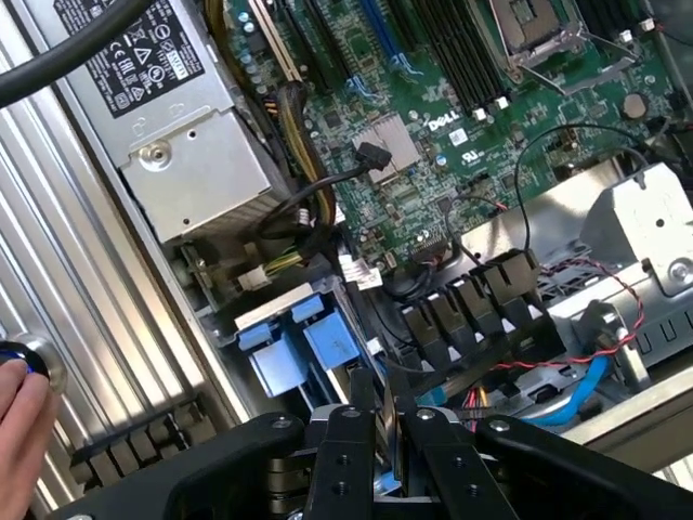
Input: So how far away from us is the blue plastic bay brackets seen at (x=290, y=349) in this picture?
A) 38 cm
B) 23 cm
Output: B
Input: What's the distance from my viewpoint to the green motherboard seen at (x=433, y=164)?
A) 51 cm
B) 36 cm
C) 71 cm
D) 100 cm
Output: B
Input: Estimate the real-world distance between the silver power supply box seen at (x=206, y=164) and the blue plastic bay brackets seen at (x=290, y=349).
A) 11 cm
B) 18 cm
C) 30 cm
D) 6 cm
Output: A
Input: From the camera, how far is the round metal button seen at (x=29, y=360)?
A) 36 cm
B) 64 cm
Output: A
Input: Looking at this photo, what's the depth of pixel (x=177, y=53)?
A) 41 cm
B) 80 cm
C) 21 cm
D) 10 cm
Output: C
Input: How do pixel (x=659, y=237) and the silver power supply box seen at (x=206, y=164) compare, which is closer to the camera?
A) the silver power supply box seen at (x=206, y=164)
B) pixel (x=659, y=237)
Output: A
